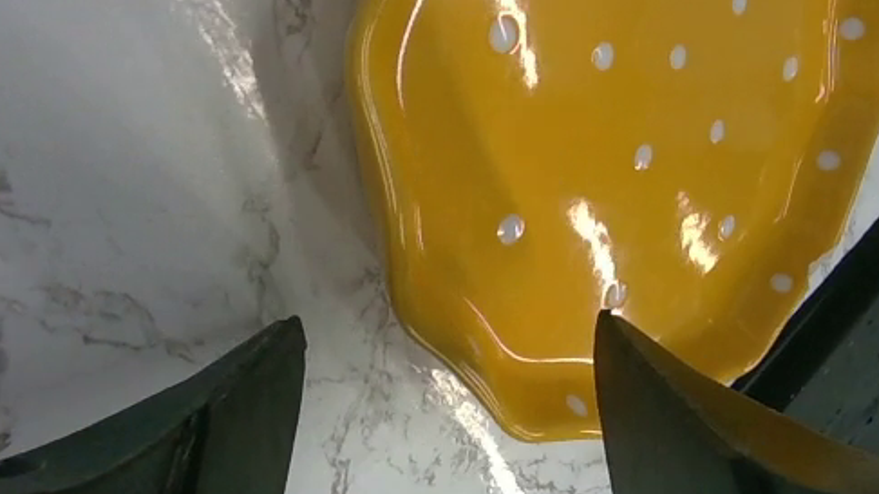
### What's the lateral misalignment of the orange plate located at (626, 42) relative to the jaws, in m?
I'd say 0.045 m to the right.

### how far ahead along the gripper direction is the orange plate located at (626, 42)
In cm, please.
Estimated 7.2 cm.

